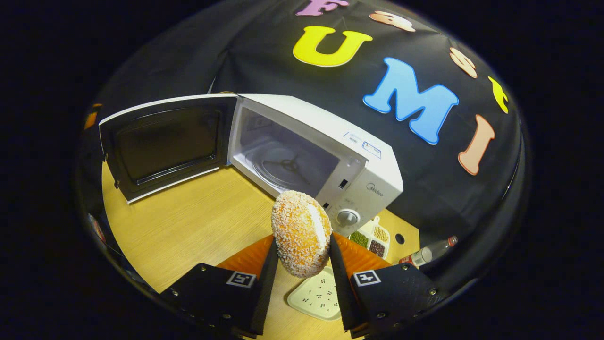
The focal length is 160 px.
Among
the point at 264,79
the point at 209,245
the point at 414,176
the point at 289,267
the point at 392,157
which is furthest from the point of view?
the point at 264,79

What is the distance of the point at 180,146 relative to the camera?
24.9 cm

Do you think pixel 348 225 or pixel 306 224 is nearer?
pixel 306 224

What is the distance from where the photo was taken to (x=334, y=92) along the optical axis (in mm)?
488

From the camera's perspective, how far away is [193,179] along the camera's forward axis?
336 mm

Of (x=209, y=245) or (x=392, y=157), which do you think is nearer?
(x=209, y=245)

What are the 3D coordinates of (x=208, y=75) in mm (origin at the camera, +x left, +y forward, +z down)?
(492, 504, -576)

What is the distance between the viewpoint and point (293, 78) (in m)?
0.517

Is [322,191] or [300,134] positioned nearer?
[300,134]

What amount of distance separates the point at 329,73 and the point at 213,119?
1.521 feet

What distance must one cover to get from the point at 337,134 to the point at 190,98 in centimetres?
29.9

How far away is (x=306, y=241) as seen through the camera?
11.8 cm

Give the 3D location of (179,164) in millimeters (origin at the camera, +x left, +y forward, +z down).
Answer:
(302, 274, -24)

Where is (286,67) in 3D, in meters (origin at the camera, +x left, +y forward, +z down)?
(0.072, 0.502, -0.521)

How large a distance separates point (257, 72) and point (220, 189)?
0.634 meters

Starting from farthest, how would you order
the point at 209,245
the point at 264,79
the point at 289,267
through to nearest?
the point at 264,79
the point at 209,245
the point at 289,267

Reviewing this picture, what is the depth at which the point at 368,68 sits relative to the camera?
39.1 cm

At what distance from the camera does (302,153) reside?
1.808ft

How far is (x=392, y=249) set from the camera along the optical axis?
15.19 inches

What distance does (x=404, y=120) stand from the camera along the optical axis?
42.4 centimetres

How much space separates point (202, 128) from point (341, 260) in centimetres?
36.7

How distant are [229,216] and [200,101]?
0.294 m
